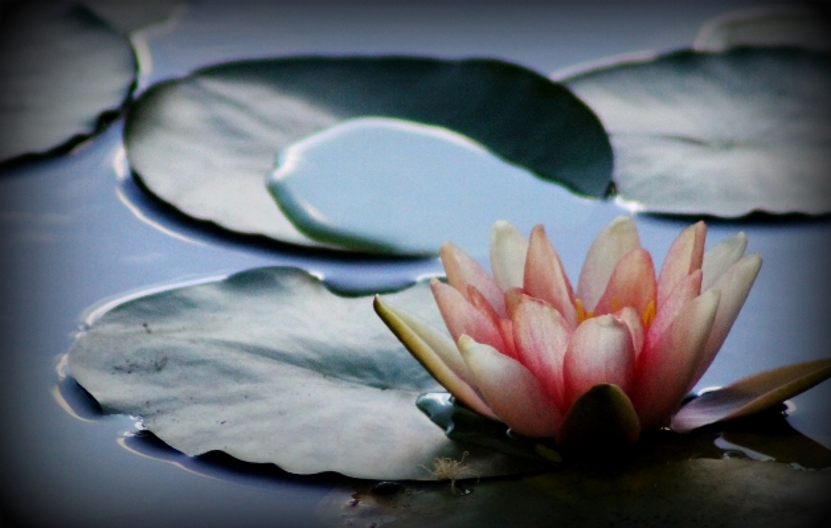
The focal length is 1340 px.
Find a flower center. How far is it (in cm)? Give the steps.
Pixel: (614, 308)
Endpoints: (577, 310), (654, 314)
Size in pixels = sqrt((654 - 577)**2 + (314 - 310)**2) = 77 px
Real size ~ 2.2 cm
Depth = focal length * real size / size in pixels = 1340 * 2.2 / 77 = 38.3 cm
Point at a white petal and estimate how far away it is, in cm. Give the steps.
Pixel: (728, 307)
Endpoints: (688, 389), (750, 254)
Size in pixels = sqrt((750 - 688)**2 + (389 - 254)**2) = 149 px
Real size ~ 4.2 cm
Depth = focal length * real size / size in pixels = 1340 * 4.2 / 149 = 37.8 cm
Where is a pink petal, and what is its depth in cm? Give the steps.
Pixel: (671, 361)
Endpoints: (641, 425), (711, 290)
Size in pixels = sqrt((711 - 641)**2 + (425 - 290)**2) = 152 px
Real size ~ 4.2 cm
Depth = focal length * real size / size in pixels = 1340 * 4.2 / 152 = 37.0 cm
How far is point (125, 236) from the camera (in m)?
0.52
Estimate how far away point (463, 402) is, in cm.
39.6
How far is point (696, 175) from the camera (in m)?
0.55
